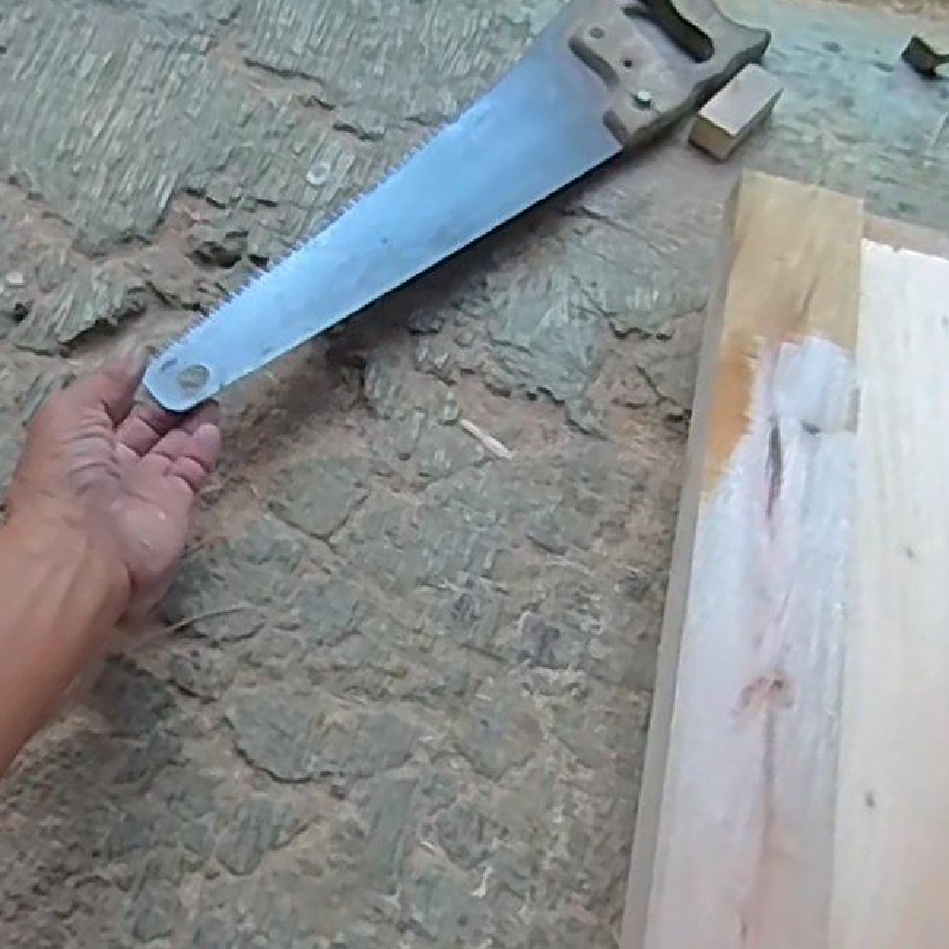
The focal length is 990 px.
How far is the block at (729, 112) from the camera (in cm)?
68.5
